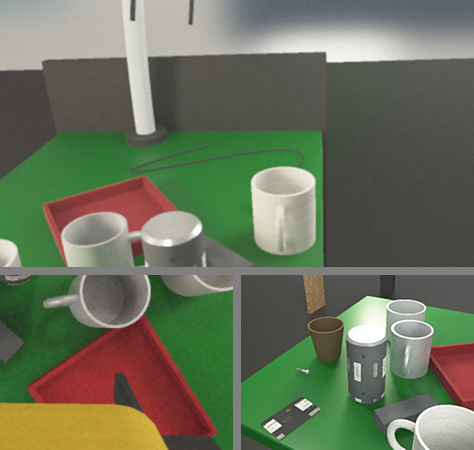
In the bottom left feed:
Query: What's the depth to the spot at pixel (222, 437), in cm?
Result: Somewhere near 53.2 centimeters.
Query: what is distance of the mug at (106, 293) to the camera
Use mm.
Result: Looks like 459 millimeters.
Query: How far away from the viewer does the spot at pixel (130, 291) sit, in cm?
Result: It's roughly 44.1 centimeters from the lens.
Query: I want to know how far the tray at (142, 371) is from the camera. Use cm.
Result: Estimated at 48.5 centimeters.
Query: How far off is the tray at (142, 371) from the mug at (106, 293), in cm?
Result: Somewhere around 11.5 centimeters.
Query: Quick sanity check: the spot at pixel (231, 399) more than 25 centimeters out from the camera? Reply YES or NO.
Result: YES.
